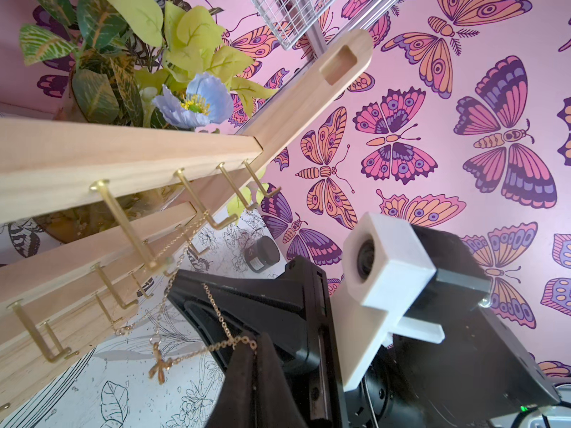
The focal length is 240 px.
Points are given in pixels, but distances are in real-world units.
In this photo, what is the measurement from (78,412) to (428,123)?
81.0cm

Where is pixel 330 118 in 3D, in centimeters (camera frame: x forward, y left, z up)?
(73.0, -12.8, 26.6)

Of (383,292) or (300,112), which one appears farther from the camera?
(300,112)

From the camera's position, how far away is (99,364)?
0.245m

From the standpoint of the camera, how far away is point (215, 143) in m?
0.135

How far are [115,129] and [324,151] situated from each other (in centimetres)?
70.7

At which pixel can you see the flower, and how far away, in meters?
(193, 100), 0.201 meters

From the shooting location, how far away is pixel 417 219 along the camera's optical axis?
679 mm

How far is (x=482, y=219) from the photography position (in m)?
0.634

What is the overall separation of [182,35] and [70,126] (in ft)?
0.746

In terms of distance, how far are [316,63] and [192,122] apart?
10.5 cm

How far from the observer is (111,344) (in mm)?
264

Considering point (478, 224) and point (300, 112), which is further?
point (478, 224)

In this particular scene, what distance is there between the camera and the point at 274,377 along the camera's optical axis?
0.069 meters

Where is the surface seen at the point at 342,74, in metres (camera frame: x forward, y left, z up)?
(0.181, -0.040, 0.096)

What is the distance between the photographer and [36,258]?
4.10 inches

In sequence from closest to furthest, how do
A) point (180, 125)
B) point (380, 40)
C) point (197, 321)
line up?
point (197, 321) < point (180, 125) < point (380, 40)

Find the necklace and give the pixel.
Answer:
(222, 318)

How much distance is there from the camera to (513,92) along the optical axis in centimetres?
59.1
